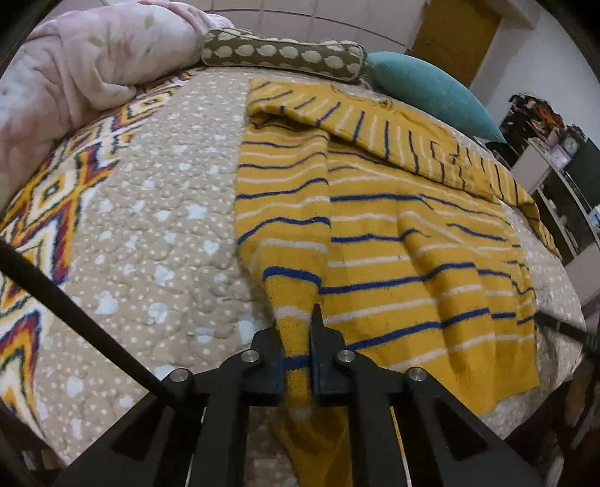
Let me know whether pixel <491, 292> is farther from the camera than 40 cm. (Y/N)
N
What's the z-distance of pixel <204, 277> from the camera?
That's 13.5 cm.
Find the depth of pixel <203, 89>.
Roughly 31.0 cm.
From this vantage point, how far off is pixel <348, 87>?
Close to 42.2 cm.
